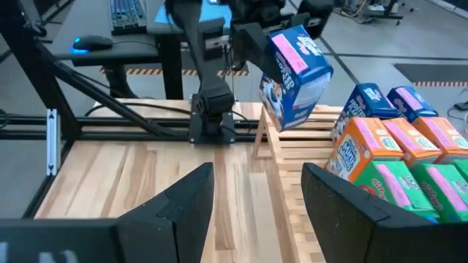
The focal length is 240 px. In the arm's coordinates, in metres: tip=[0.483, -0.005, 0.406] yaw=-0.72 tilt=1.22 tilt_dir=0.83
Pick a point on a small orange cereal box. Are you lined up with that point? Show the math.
Small orange cereal box: pixel (421, 152)
Going straight down, the gripper lands: below the image
Offset right in the image ≈ 0.234 m
Offset up in the image ≈ 0.141 m
Image right, in the arm's axes = (cos(yaw), sin(yaw)) = (cos(-0.72), sin(-0.72)) = (0.752, -0.659)
Image up, in the arm's axes = (-sin(yaw), cos(yaw)) = (0.659, 0.752)
Move = offset right × image right + offset up × image up = 0.234 × (0.752, -0.659) + 0.141 × (0.659, 0.752) = (0.269, -0.048) m
New position = tip + move = (0.483, -0.005) + (0.269, -0.048) = (0.752, -0.053) m
Distance to move = √(0.269² + (-0.048)²) = 0.273 m
Lined up (within 0.02 m)? 0.273 ≥ 0.02, so no
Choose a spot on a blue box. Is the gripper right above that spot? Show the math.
Blue box: pixel (413, 107)
Going straight down, the gripper lands: below the image
Offset right in the image ≈ 0.276 m
Offset up in the image ≈ 0.239 m
Image right, in the arm's axes = (cos(yaw), sin(yaw)) = (cos(-0.72), sin(-0.72)) = (0.752, -0.659)
Image up, in the arm's axes = (-sin(yaw), cos(yaw)) = (0.659, 0.752)
Move = offset right × image right + offset up × image up = 0.276 × (0.752, -0.659) + 0.239 × (0.659, 0.752) = (0.365, -0.002) m
New position = tip + move = (0.483, -0.005) + (0.365, -0.002) = (0.848, -0.007) m
Distance to move = √(0.365² + (-0.002)²) = 0.365 m
Lined up (within 0.02 m)? 0.365 ≥ 0.02, so no
